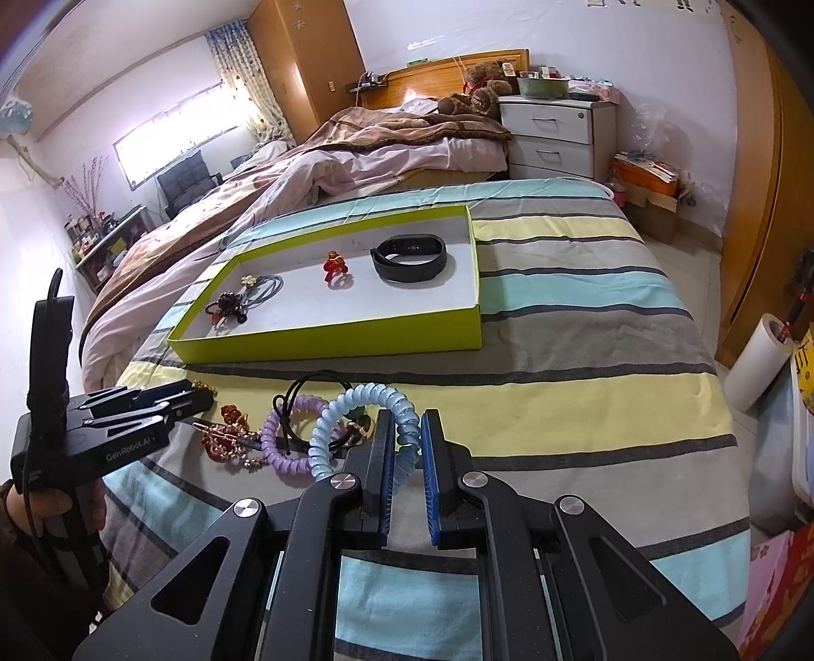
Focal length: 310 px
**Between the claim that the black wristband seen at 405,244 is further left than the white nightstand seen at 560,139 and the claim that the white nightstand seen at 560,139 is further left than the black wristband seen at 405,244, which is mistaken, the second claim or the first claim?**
the second claim

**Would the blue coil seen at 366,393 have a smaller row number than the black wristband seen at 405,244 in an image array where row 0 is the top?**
no

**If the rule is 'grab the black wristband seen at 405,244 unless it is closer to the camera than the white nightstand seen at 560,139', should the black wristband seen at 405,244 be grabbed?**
no

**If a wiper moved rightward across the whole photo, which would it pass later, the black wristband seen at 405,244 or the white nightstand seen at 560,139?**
the white nightstand

